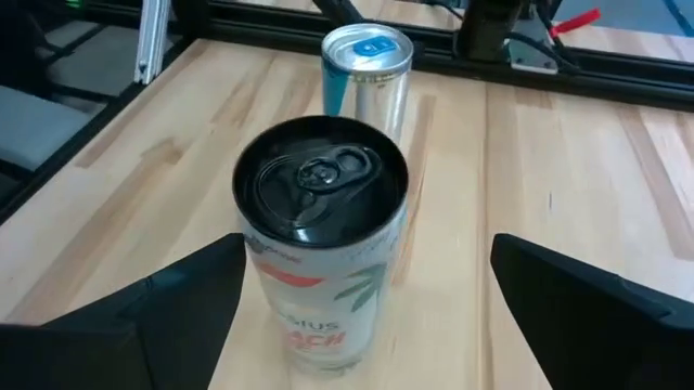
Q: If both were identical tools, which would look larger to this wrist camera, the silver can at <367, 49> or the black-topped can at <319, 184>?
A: The black-topped can
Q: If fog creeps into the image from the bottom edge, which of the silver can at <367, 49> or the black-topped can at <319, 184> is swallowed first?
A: The black-topped can
